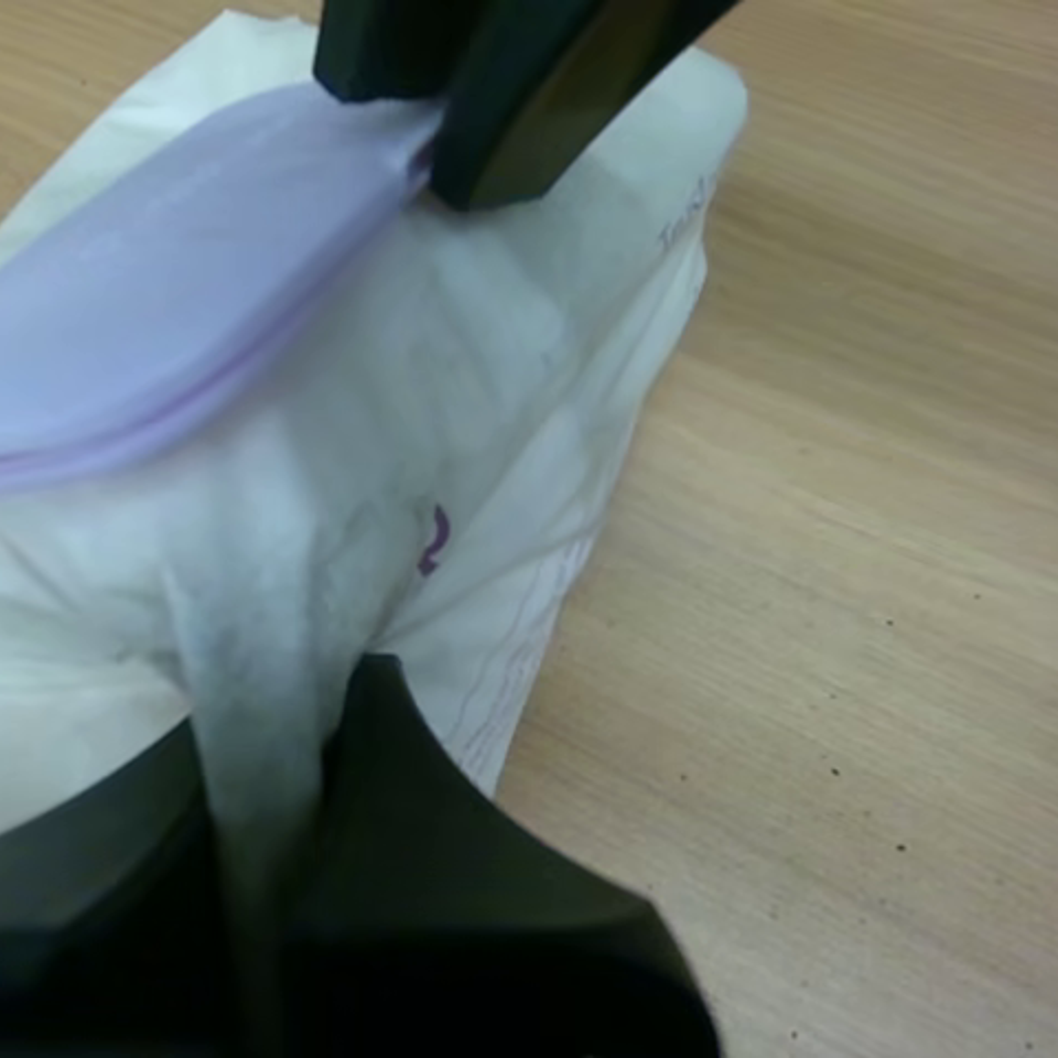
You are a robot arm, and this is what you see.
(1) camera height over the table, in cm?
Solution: About 16.9 centimeters.
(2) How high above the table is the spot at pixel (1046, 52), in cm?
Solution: About 0.0 centimeters.
